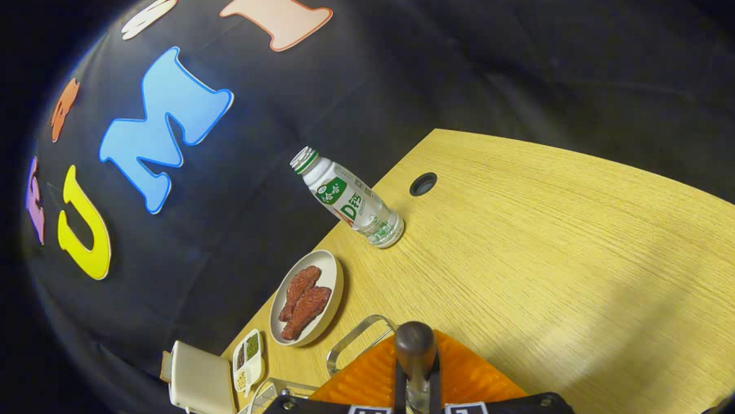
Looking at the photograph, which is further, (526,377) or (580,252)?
(580,252)

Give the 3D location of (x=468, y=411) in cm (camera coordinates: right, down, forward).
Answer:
(2.8, 7.4, 5.6)

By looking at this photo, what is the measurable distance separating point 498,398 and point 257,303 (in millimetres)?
661

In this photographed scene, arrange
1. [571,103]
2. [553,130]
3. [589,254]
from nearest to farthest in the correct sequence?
1. [589,254]
2. [571,103]
3. [553,130]

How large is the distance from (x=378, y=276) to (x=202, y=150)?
1.530 ft

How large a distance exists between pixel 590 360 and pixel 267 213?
60.4 cm

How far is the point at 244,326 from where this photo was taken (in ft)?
1.976

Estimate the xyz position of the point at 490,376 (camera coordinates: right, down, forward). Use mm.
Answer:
(47, 80, 80)

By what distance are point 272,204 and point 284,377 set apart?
0.393 meters

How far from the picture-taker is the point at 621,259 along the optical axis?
0.473 ft

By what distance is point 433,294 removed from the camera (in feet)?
0.914

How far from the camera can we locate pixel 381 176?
0.626 m

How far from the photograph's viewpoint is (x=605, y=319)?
12.5 centimetres

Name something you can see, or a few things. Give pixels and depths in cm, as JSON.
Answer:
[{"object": "table", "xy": [583, 252], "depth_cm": 18.0}, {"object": "bottle", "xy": [350, 199], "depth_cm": 36.0}, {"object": "orange plate", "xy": [460, 375], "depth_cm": 8.7}, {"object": "spoon", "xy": [415, 350], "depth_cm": 8.3}]

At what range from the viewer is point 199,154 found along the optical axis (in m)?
0.482

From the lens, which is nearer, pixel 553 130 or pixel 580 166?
pixel 580 166

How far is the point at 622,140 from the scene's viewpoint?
37.5cm

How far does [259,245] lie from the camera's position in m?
0.576
